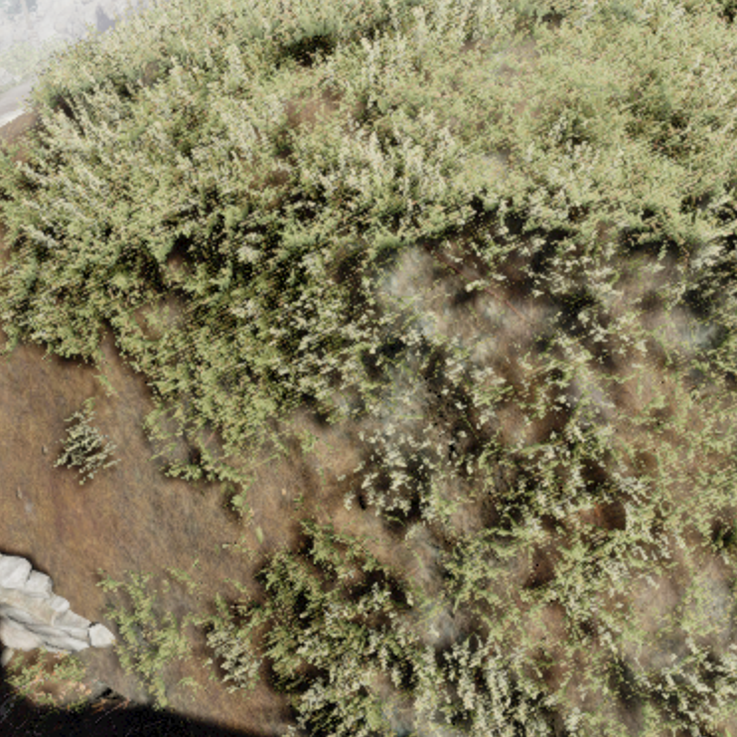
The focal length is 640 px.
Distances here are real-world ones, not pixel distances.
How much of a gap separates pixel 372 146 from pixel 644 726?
2638 millimetres

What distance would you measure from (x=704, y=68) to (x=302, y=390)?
2.15m

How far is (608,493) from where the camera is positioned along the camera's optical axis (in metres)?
2.81

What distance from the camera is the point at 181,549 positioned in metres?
3.37

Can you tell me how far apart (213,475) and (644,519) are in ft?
6.36

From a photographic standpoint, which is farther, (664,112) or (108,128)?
(108,128)

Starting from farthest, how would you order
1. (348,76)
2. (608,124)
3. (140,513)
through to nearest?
1. (140,513)
2. (348,76)
3. (608,124)

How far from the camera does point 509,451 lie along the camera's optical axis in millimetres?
2885

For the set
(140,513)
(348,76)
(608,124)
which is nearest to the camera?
(608,124)

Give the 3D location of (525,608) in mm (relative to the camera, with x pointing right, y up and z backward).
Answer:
(663, -1059, -2934)

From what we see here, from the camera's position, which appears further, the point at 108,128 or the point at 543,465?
the point at 108,128

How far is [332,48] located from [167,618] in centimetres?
309

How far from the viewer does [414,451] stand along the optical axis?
117 inches

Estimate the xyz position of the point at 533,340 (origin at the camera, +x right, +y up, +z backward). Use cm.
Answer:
(68, 12, -291)

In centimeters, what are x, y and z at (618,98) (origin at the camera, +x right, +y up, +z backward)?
(99, 110, -282)

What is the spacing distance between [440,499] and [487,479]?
0.23 m

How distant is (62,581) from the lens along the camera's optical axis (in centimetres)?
383

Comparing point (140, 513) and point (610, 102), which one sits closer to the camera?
point (610, 102)

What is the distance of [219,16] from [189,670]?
3.60 m

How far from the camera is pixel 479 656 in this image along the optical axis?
2913 mm

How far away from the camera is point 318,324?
287cm

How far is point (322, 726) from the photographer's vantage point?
294cm

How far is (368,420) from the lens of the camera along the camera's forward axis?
9.79 ft
